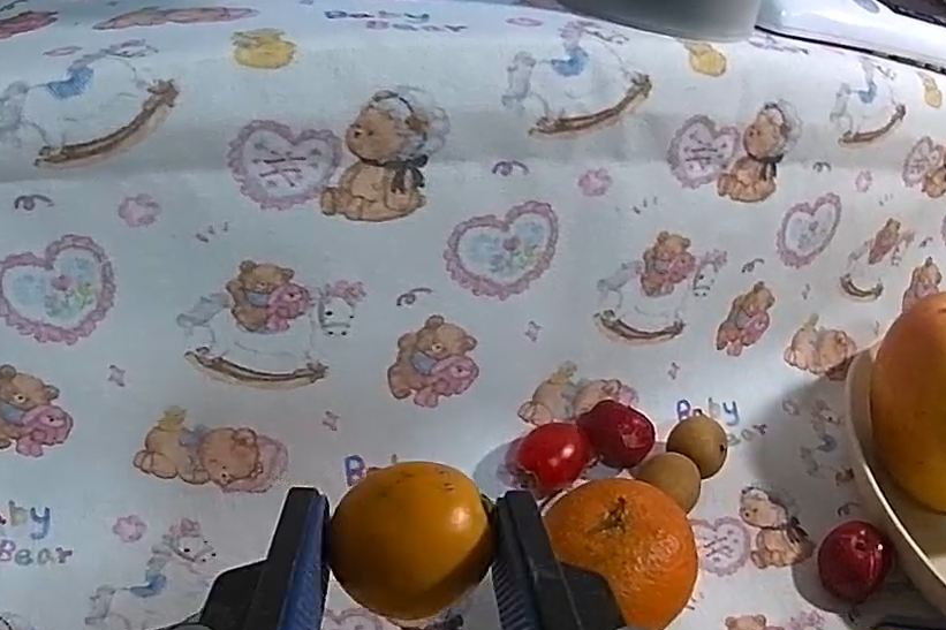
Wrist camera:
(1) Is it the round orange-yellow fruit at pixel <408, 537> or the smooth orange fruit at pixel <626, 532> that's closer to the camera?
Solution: round orange-yellow fruit
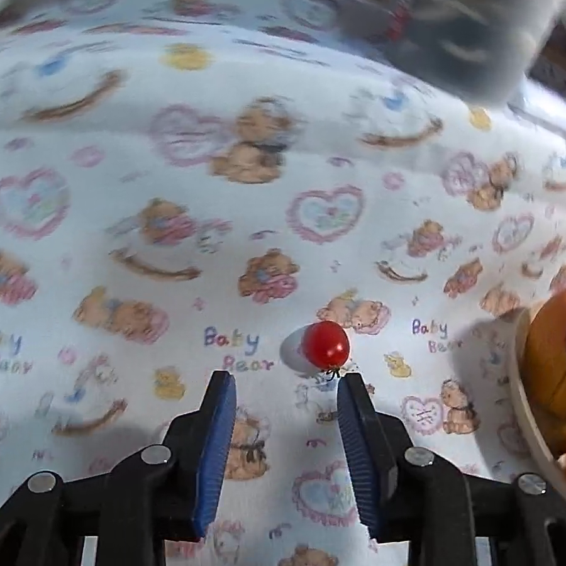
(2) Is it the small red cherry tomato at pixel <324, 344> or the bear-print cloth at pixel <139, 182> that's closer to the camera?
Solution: bear-print cloth
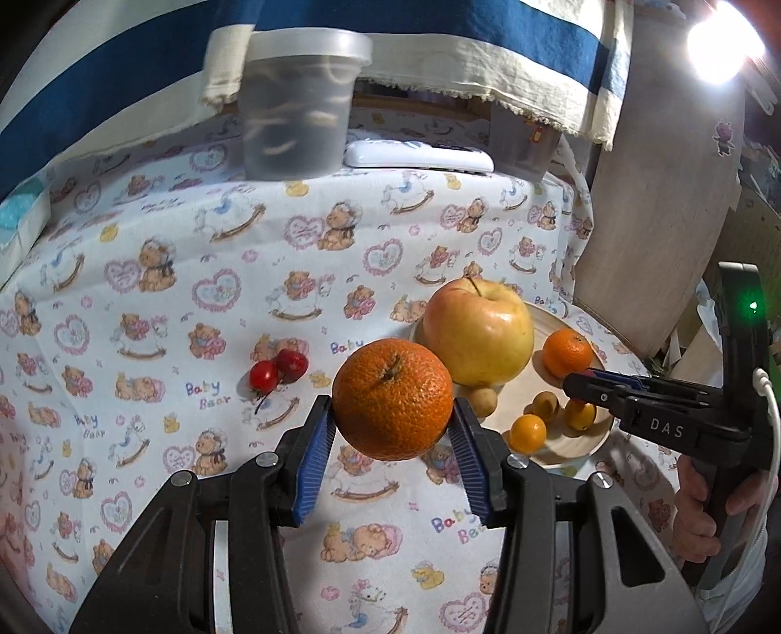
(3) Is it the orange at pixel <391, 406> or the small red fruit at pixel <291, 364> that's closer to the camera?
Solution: orange
